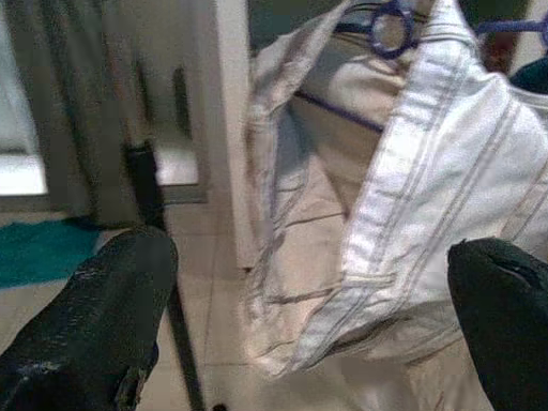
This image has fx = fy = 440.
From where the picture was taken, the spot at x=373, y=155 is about 40.7 cm away.
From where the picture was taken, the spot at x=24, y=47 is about 104.9 cm away.
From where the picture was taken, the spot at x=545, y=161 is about 28.3 cm away.
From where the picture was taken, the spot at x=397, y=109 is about 30.1 cm away.
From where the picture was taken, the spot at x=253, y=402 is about 91.3 cm away.
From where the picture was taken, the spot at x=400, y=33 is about 33.3 cm away.
